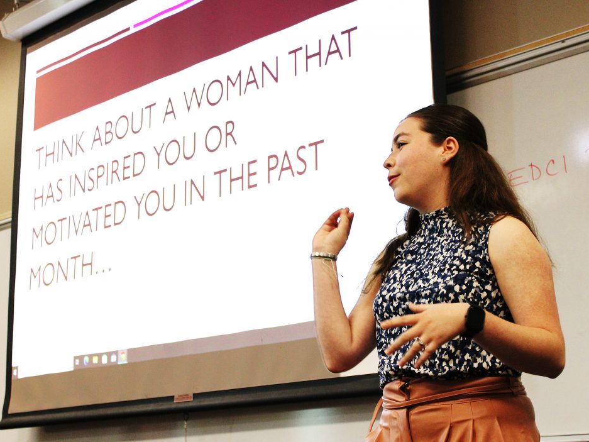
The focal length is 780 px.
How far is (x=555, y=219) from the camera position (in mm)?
2022

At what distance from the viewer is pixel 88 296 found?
9.61 ft

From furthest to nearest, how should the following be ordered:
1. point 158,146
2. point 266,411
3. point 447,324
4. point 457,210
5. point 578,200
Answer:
1. point 158,146
2. point 266,411
3. point 578,200
4. point 457,210
5. point 447,324

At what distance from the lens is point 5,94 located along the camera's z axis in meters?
3.74

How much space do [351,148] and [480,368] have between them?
1.33 metres

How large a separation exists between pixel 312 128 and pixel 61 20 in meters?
1.60

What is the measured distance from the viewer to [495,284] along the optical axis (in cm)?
107

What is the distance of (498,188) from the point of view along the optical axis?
3.85 feet

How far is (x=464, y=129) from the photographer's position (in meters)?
1.23

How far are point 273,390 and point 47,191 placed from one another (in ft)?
4.74

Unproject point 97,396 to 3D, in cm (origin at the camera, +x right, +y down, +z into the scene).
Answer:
(-71, 63, 281)

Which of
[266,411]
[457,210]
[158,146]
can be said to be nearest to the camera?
[457,210]

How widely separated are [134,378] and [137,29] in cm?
137

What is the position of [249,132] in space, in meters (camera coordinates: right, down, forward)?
(-0.15, -0.30, 2.62)

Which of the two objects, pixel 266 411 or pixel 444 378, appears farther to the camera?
pixel 266 411

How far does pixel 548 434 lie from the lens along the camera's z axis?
6.29ft

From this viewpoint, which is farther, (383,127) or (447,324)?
(383,127)

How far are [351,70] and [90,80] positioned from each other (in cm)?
134

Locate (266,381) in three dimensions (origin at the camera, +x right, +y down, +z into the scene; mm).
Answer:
(-84, 489, 2373)

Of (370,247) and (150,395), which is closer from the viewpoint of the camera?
(370,247)

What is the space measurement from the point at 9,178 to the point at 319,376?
80.6 inches

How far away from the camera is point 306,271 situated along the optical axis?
233 centimetres

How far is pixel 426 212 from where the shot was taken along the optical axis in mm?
1222
